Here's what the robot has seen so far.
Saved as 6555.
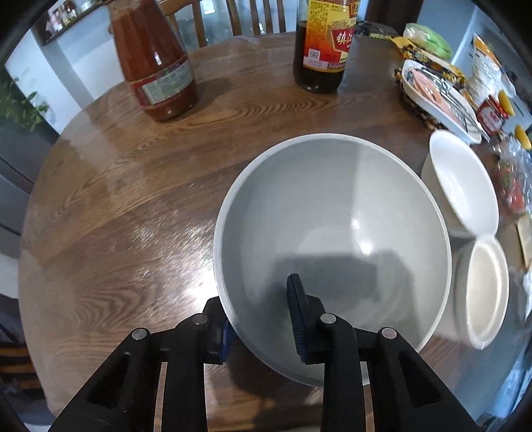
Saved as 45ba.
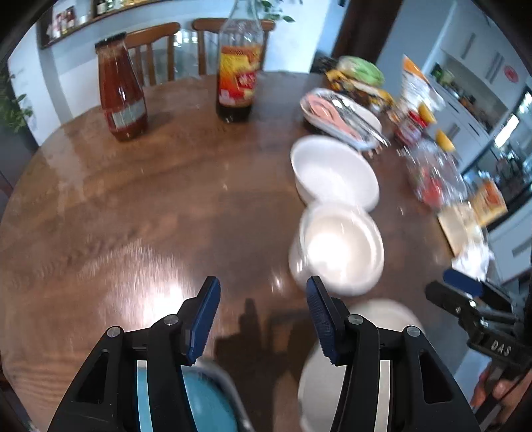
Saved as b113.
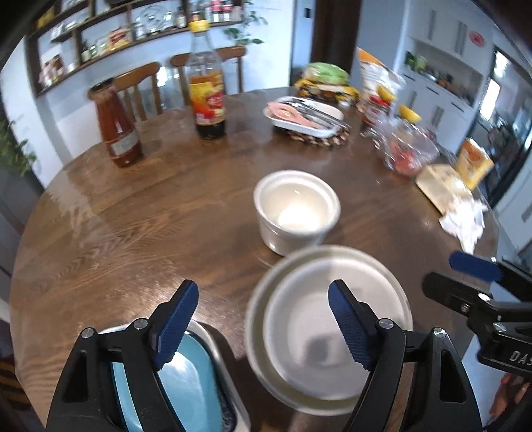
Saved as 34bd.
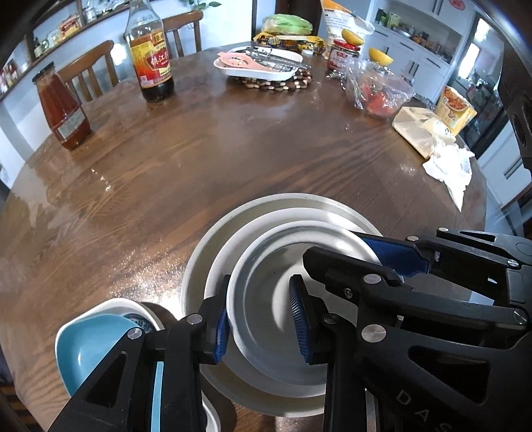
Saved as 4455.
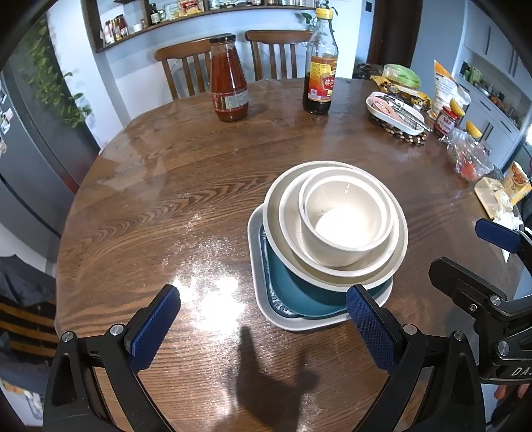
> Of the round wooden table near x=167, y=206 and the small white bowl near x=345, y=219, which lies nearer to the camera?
The closer one is the small white bowl.
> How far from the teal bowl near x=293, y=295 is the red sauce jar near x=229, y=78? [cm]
About 36.9 cm.
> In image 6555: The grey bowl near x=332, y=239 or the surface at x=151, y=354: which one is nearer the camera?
The surface at x=151, y=354, by the look of it.
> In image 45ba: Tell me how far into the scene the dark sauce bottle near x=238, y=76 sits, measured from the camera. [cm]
23.2 cm.
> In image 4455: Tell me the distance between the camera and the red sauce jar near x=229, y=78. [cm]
Its depth is about 30.0 cm.
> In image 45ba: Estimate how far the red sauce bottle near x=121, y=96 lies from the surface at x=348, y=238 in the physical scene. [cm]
Around 35.6 cm.
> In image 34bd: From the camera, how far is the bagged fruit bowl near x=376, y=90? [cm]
Looks like 22.9 cm.
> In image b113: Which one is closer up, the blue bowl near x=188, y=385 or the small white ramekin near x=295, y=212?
It's the blue bowl.
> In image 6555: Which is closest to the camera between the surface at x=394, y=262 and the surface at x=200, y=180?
The surface at x=394, y=262 is closest.
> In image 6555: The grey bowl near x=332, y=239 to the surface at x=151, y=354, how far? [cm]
Straight line: 13.0 cm.
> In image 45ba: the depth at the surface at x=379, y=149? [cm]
It's roughly 33.5 cm from the lens.
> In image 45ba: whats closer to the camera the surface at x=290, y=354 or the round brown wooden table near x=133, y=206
The surface at x=290, y=354, it seems.
